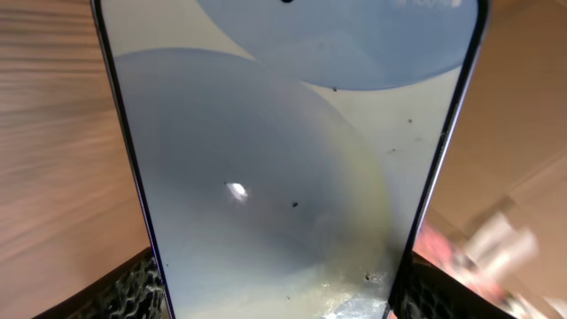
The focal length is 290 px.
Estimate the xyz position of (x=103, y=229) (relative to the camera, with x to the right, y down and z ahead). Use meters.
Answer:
(-0.169, 0.064, 0.266)

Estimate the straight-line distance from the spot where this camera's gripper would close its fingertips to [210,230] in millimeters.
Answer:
31

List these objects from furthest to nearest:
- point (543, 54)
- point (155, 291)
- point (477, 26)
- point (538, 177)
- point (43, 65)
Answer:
point (538, 177), point (543, 54), point (43, 65), point (155, 291), point (477, 26)

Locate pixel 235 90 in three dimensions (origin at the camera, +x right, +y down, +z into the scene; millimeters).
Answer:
(-10, -14, 60)

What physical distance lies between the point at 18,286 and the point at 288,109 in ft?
1.002

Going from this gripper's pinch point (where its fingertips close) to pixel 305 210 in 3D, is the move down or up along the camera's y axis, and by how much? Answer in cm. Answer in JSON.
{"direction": "up", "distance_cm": 2.1}

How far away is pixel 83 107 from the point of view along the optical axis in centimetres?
16.6

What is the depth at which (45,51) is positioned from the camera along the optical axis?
13.3 cm

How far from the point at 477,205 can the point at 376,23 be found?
975 mm

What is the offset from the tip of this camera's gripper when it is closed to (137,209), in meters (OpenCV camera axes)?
(-0.147, 0.016, 0.192)

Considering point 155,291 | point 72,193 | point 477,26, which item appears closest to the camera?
point 477,26

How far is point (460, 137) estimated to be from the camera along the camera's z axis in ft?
2.651

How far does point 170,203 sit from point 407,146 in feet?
0.193

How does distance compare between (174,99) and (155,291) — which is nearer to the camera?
(174,99)

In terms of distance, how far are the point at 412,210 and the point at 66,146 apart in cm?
19.7

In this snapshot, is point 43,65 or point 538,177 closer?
point 43,65

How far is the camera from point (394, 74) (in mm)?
60

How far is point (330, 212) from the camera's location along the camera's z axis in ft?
0.240

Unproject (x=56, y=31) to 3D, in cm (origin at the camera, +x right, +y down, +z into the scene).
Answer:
(-10.4, -5.9, 13.0)

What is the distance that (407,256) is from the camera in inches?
3.18

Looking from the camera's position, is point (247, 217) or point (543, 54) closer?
point (247, 217)

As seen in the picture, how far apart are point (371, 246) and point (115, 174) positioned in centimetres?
21.7

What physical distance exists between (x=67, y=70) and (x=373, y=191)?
0.529 feet

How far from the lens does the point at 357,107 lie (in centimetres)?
6.2

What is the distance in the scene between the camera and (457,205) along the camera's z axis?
0.876 meters

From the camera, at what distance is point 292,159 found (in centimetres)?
6.7

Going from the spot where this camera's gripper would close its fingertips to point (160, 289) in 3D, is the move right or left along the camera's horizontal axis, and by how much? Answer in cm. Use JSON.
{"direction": "left", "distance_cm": 3.7}
